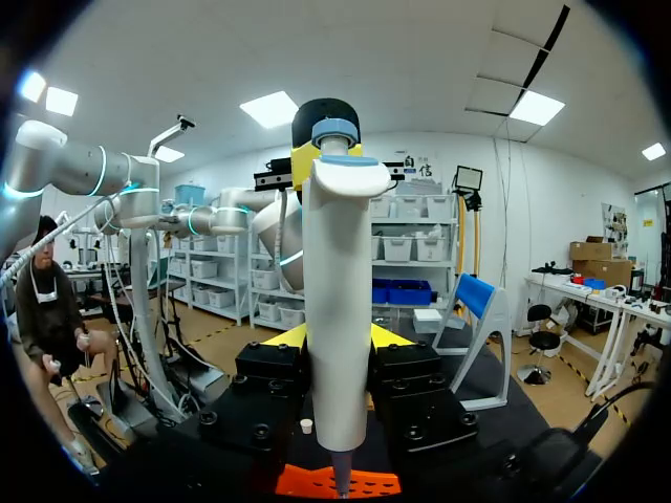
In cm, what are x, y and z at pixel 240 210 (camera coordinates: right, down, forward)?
(-37.5, -13.1, 77.0)

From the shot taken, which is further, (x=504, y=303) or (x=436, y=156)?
(x=436, y=156)

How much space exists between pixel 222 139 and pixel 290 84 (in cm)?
165.2

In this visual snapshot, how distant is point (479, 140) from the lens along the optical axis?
2.334 metres

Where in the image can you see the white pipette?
(338, 315)

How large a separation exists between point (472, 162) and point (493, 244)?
108.8 centimetres

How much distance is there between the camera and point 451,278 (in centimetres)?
235.0

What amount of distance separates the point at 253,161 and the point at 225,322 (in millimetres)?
2494

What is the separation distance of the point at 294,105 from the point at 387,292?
87.60 inches

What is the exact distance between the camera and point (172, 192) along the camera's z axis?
3877mm

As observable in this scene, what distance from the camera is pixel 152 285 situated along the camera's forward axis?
50.12 inches

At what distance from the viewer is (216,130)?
244.9cm

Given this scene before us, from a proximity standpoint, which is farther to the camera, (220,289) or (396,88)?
(220,289)

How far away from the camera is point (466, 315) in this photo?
2.157 meters

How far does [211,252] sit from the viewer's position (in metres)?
2.771

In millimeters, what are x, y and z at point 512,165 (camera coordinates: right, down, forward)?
(2362, -1095, 2205)

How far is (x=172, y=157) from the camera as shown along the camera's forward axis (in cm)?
296.0

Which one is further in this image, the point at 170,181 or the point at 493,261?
the point at 170,181
